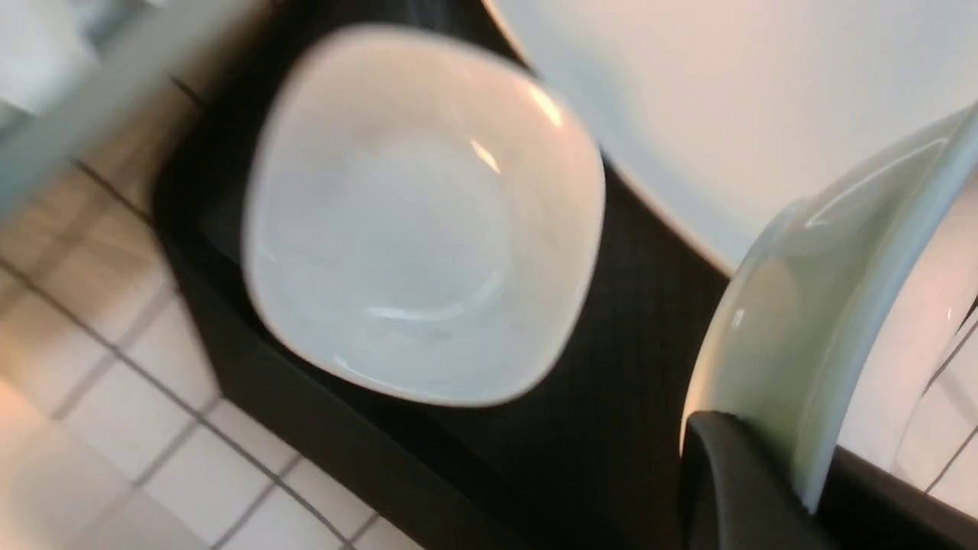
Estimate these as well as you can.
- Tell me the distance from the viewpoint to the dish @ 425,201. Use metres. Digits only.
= 0.264
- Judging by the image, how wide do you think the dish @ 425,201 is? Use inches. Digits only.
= 4.9
